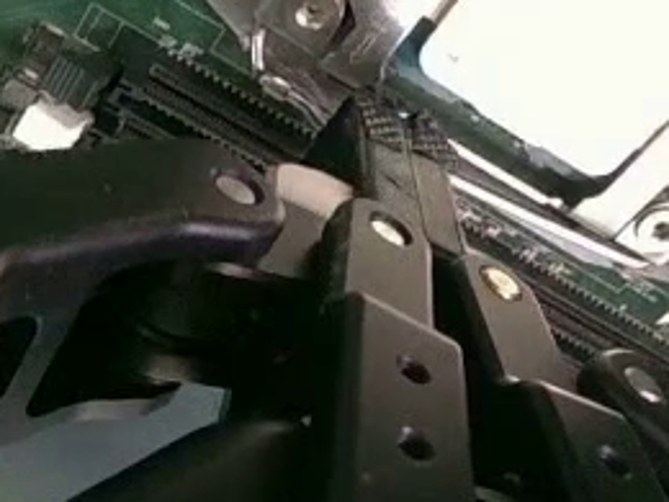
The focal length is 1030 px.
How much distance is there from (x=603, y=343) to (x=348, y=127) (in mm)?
74

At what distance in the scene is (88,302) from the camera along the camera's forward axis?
106 millimetres

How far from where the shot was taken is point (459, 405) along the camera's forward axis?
9.2cm

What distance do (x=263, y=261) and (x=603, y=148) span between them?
71mm

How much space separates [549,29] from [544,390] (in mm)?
66

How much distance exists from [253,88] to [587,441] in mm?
89

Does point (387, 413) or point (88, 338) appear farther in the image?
point (88, 338)

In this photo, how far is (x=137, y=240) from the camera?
0.316 ft

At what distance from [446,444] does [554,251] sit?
10.2 cm

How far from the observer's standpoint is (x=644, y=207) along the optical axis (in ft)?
0.557

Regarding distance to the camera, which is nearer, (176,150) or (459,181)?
(176,150)

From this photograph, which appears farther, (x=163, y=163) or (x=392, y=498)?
(x=163, y=163)

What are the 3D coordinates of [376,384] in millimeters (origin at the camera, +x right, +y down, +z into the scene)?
(4, 11, 88)

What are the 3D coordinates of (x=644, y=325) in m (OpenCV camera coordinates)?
(0.057, 0.014, 0.191)

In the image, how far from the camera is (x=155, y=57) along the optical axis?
15.9 centimetres

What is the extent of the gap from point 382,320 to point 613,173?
8.0cm

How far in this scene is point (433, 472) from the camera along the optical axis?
8.1cm

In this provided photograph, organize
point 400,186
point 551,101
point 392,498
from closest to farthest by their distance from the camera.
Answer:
point 392,498, point 400,186, point 551,101

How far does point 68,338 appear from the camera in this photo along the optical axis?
0.345 ft

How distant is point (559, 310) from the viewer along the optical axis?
18.7 cm

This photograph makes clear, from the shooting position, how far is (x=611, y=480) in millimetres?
91

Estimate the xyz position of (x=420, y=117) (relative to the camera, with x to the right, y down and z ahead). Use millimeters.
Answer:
(13, -21, 159)

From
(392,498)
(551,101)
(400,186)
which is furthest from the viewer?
(551,101)
